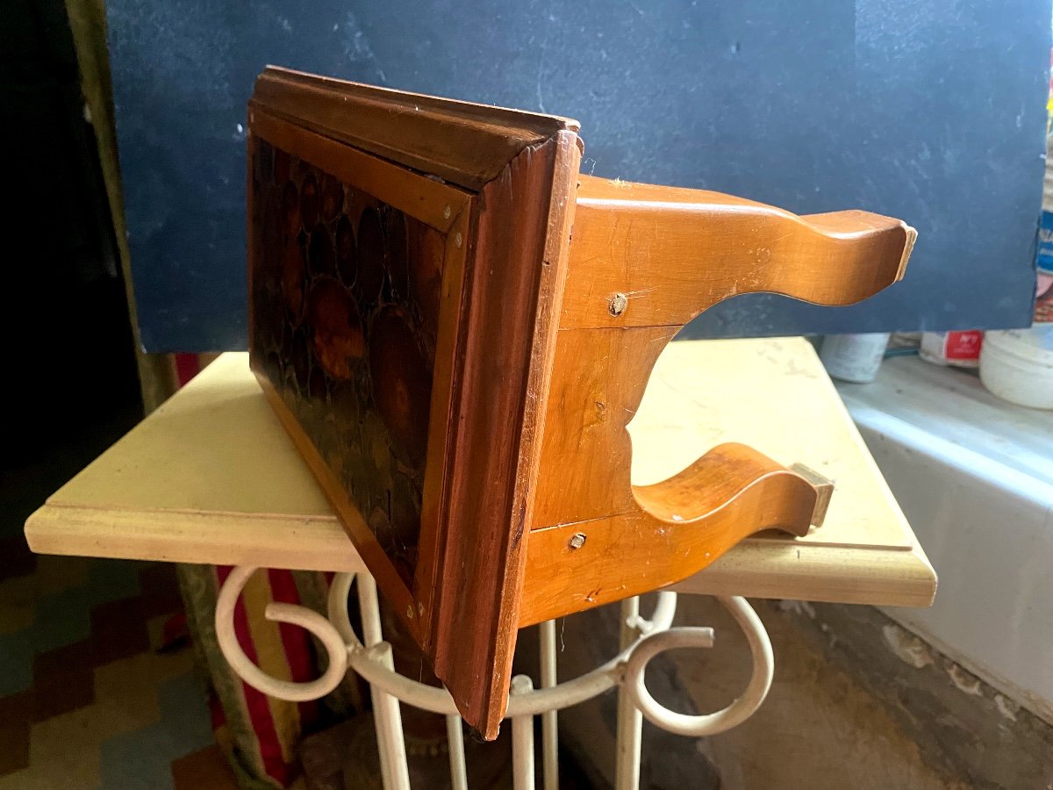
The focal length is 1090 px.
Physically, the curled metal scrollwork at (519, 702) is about 28.5 cm in length.
